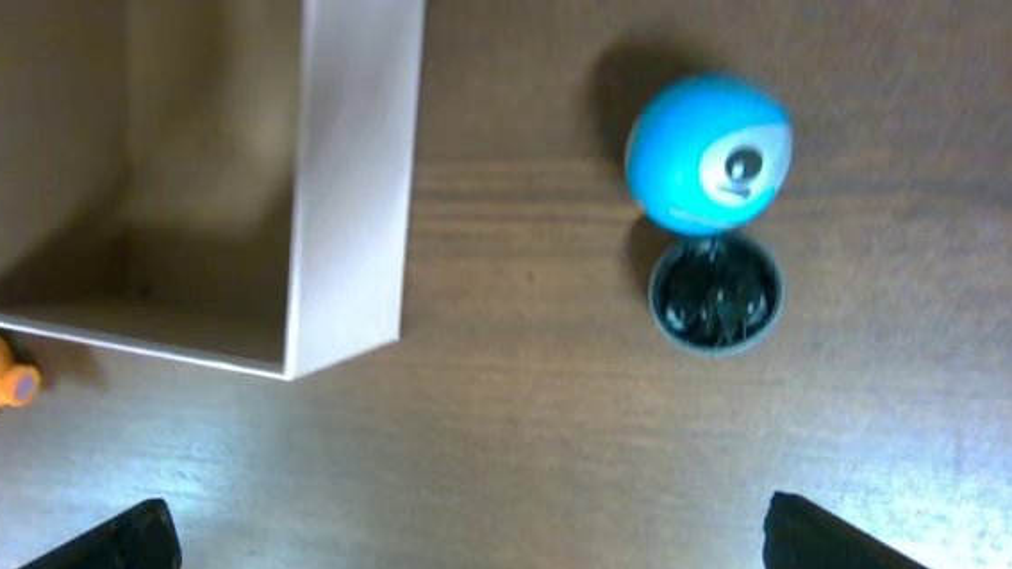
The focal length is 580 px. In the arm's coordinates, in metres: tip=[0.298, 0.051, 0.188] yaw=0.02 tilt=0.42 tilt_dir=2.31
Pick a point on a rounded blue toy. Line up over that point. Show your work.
Rounded blue toy: at (713, 134)
Spot straight below the gripper: (573, 346)
Gap right in the image ≈ 0.052 m
Gap up in the image ≈ 0.087 m
Image right, in the arm's axes = (cos(yaw), sin(yaw)) = (cos(0.02), sin(0.02)) = (1.000, 0.020)
Image up, in the arm's axes = (-sin(yaw), cos(yaw)) = (-0.020, 1.000)
Move = gap right × image right + gap up × image up = 0.052 × (1.000, 0.020) + 0.087 × (-0.020, 1.000) = (0.050, 0.088) m
Goal = tip + move = (0.298, 0.051) + (0.050, 0.088) = (0.348, 0.139) m
Distance to move = √(0.050² + 0.088²) = 0.101 m
Lined up before moving (within 0.02 m)? 0.101 ≥ 0.02, so no
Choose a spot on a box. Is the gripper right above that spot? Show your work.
Box: at (177, 132)
Spot straight below the gripper: (573, 346)
Gap right in the image ≈ -0.231 m
Gap up in the image ≈ 0.115 m
Image right, in the arm's axes = (cos(yaw), sin(yaw)) = (cos(0.02), sin(0.02)) = (1.000, 0.020)
Image up, in the arm's axes = (-sin(yaw), cos(yaw)) = (-0.020, 1.000)
Move = gap right × image right + gap up × image up = -0.231 × (1.000, 0.020) + 0.115 × (-0.020, 1.000) = (-0.233, 0.110) m
Goal = tip + move = (0.298, 0.051) + (-0.233, 0.110) = (0.065, 0.161) m
Distance to move = √((-0.233)² + 0.110²) = 0.258 m
Lined up (within 0.02 m)? 0.258 ≥ 0.02, so no
